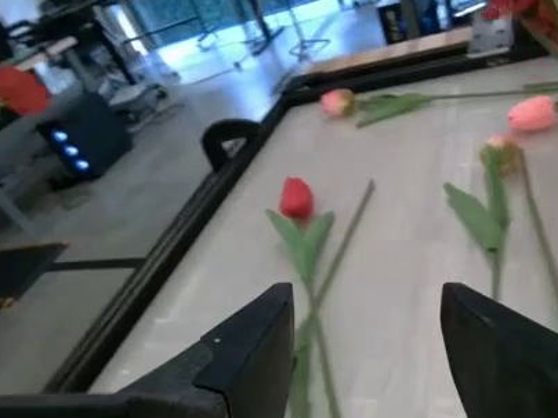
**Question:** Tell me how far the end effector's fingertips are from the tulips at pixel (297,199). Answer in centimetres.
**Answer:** 33.3 cm

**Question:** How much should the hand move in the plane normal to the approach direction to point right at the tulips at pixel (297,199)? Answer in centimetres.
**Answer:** left 3.9 cm / down 6.8 cm

